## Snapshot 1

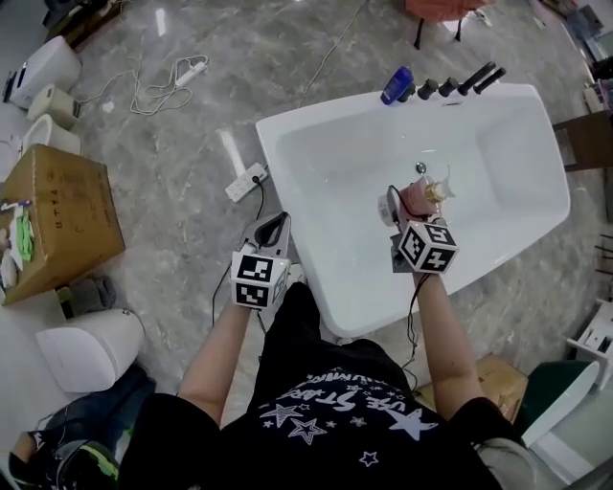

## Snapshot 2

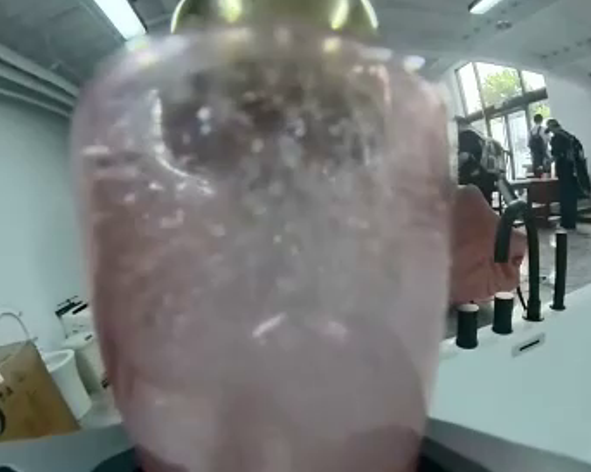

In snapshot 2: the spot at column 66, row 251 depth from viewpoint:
2226 millimeters
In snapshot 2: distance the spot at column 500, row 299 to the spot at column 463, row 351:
147 millimeters
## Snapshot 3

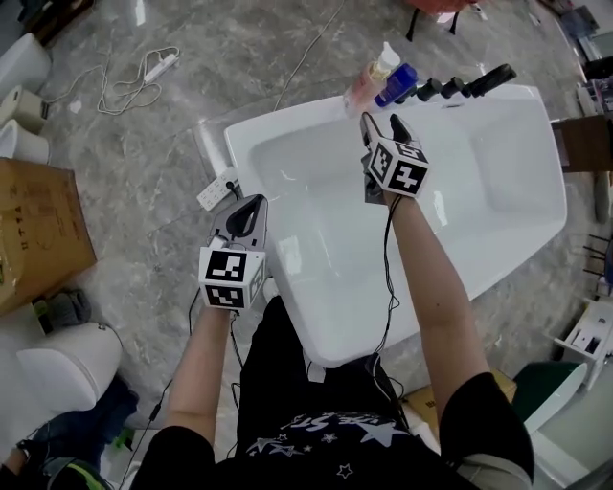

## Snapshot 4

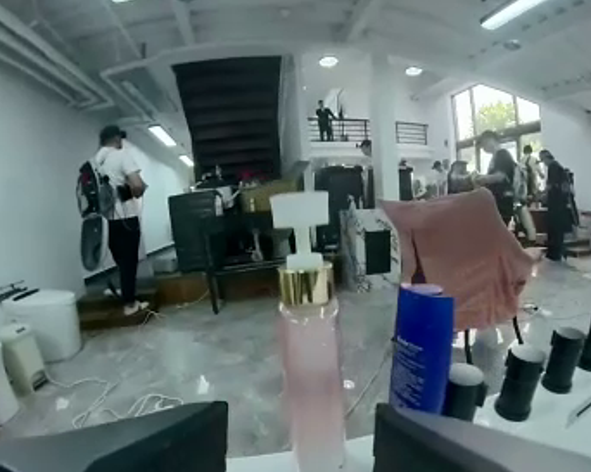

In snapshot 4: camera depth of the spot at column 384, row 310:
1998 millimeters
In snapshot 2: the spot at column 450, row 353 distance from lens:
446 millimeters
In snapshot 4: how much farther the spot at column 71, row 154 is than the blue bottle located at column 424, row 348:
2556 millimeters
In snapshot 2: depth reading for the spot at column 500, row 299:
471 millimeters
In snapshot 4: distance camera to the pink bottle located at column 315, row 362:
157 millimeters
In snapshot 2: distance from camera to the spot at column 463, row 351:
442 millimeters
